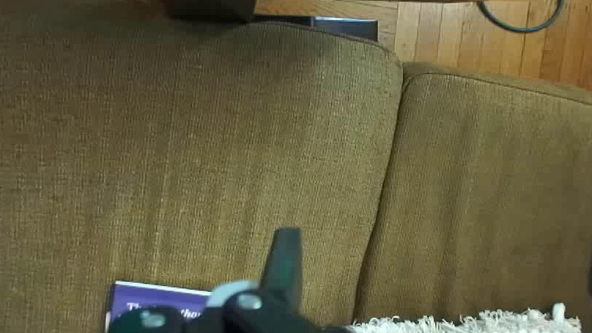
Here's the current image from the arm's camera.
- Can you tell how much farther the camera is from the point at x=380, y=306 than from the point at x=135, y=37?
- It's 0.112 meters deeper.
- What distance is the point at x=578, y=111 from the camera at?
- I'd say 0.753 meters.
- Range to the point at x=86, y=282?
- Looks like 0.707 meters.
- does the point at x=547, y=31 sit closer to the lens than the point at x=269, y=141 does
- No
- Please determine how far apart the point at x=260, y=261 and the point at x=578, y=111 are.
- Looks like 0.503 meters.
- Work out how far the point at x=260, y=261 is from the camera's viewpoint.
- 0.723 meters.
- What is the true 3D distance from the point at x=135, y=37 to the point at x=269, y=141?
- That's roughly 0.199 meters.
